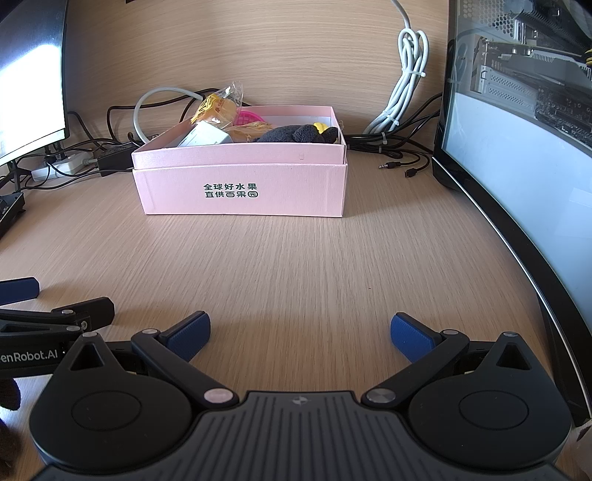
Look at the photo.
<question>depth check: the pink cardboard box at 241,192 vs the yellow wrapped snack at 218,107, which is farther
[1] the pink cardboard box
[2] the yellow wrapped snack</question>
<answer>2</answer>
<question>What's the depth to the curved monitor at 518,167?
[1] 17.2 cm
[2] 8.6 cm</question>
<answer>1</answer>
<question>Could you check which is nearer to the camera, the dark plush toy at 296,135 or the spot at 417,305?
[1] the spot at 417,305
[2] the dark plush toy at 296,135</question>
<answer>1</answer>
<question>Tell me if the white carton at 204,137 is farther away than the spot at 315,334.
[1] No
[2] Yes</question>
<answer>2</answer>
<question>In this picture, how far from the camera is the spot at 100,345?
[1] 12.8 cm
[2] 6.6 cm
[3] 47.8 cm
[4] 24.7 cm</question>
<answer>2</answer>
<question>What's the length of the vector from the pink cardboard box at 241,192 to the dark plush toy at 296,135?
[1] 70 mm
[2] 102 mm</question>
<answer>1</answer>
